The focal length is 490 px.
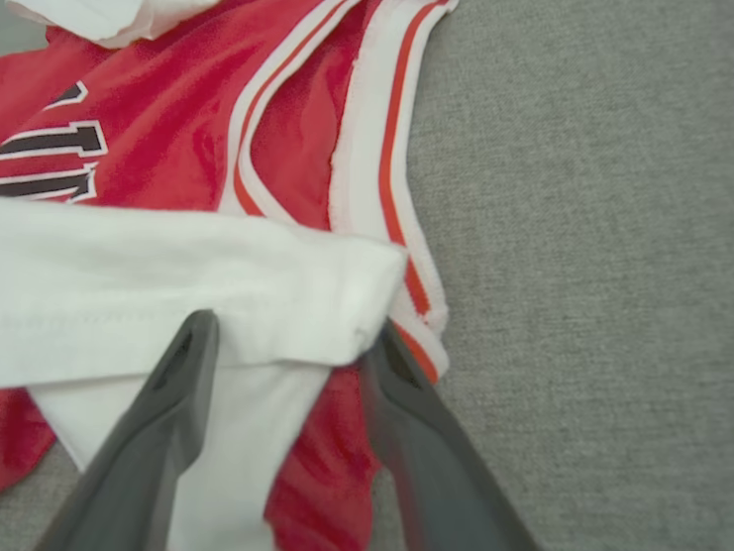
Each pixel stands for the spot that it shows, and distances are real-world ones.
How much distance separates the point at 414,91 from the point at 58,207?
0.117m

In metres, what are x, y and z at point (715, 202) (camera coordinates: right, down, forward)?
(0.088, -0.019, 0.143)

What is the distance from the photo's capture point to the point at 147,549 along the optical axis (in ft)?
0.194

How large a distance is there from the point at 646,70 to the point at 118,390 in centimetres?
17.8

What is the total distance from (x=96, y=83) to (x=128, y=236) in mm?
105

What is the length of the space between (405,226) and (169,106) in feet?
0.322

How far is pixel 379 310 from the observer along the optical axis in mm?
102

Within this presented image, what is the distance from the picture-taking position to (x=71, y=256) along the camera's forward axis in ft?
0.337

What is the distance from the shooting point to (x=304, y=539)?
0.106m

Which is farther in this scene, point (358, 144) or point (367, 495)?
point (358, 144)

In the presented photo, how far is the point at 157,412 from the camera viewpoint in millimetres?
77

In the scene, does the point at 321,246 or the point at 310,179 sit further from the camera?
the point at 310,179

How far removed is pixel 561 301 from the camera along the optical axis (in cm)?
13.3

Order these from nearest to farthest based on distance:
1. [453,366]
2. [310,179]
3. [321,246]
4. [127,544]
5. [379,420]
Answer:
[127,544]
[379,420]
[321,246]
[453,366]
[310,179]

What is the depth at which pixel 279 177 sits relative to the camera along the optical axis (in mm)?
152

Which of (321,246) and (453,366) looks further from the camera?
(453,366)

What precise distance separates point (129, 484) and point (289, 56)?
150mm

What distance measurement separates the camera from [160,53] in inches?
7.18

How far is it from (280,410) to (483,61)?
0.450ft

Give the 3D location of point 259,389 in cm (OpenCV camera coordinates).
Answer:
(-2.4, 2.5, 10.5)

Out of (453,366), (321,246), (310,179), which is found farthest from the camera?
(310,179)

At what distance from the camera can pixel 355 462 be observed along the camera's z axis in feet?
0.376

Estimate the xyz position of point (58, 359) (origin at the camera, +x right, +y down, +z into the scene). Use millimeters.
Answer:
(-70, 19, 100)
